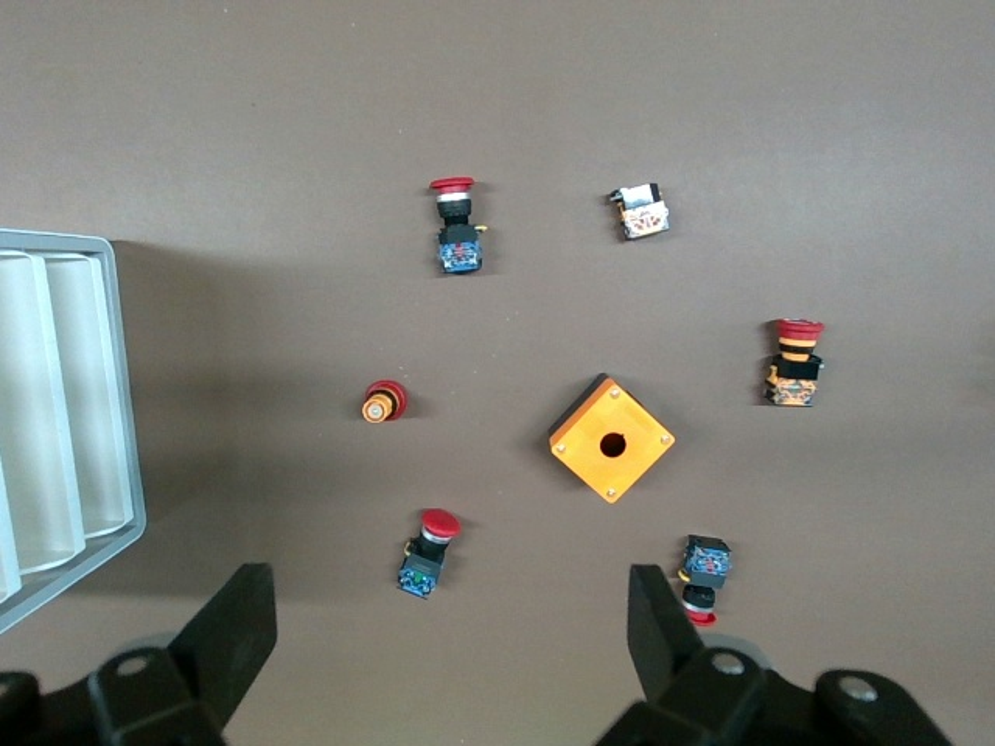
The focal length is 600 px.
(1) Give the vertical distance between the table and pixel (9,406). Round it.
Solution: 0.11 m
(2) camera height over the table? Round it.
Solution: 0.55 m
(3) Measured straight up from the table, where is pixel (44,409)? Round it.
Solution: 0.09 m
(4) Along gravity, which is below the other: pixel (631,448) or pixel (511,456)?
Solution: Pixel (511,456)
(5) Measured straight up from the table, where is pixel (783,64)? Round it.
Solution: 0.00 m
